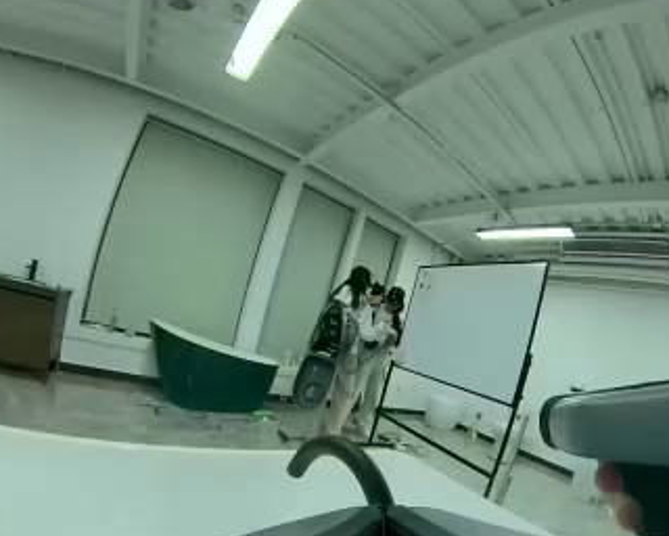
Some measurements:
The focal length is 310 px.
farther one between the surface at (483, 243) and the surface at (619, 116): surface at (483, 243)
est. distance the surface at (647, 141) to the surface at (619, 116) (feet): 1.5
depth at the surface at (419, 107) (feet): 11.2
camera depth of the surface at (270, 220) (feet): 15.3
estimated depth of the surface at (214, 250) (feet): 14.1
the surface at (483, 243) ↔ the surface at (270, 220) distance (feet): 12.6
the surface at (481, 185) distance to camera (feet): 12.7
